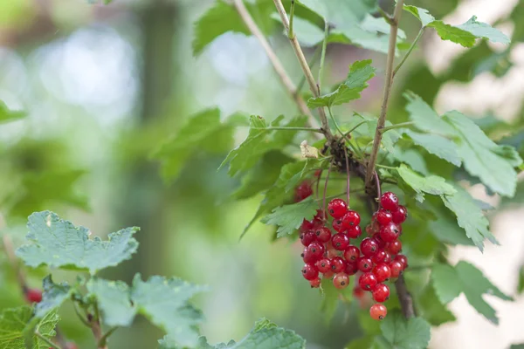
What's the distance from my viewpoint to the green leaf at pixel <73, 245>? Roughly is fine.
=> Approximately 38 cm
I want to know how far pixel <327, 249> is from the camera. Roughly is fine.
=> Approximately 44 cm
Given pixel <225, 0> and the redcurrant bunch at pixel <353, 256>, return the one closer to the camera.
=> The redcurrant bunch at pixel <353, 256>
